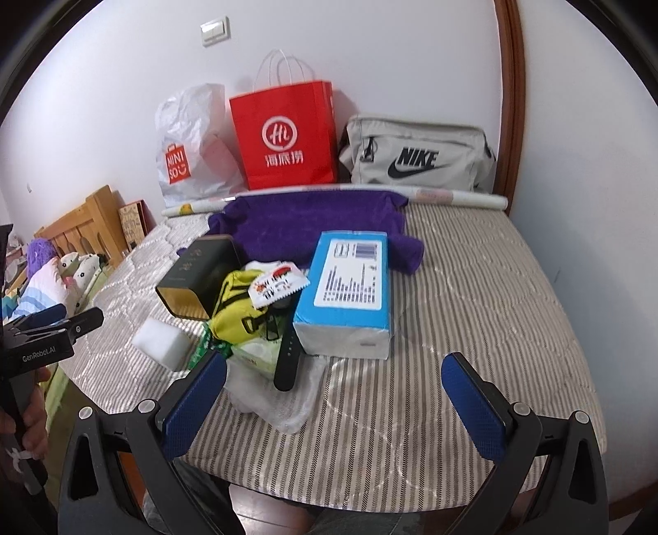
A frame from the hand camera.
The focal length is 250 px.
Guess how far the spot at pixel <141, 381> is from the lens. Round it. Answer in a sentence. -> The distance from the camera to the spot at pixel <141, 381> comes out to 24 cm.
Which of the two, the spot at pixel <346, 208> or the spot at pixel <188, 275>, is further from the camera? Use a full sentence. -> Between the spot at pixel <346, 208> and the spot at pixel <188, 275>, the more distant from the lens is the spot at pixel <346, 208>.
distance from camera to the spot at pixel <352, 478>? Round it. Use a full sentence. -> Looking through the camera, the spot at pixel <352, 478> is about 17 cm away.
